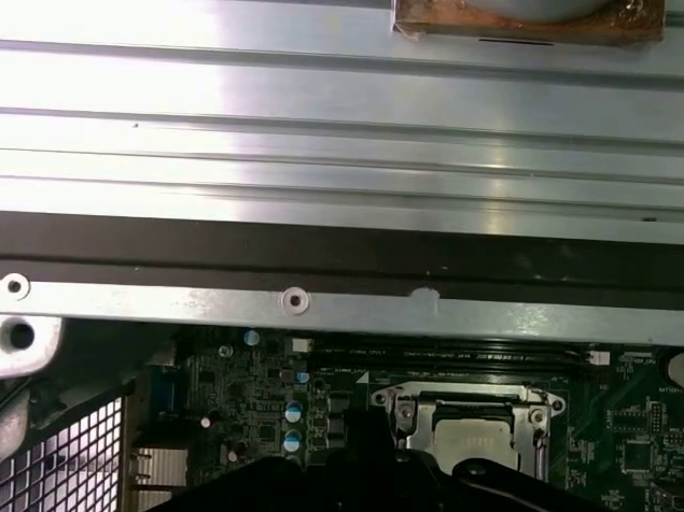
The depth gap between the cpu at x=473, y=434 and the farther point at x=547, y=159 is 4 centimetres.
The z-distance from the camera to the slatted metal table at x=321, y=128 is 26 centimetres.
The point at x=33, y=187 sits 25 centimetres from the camera.
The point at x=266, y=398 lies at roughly 22 centimetres from the camera.
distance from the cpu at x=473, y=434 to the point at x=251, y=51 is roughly 25 centimetres
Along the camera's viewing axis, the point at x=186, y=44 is 25 centimetres out.
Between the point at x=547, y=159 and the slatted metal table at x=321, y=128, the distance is 14 centimetres.
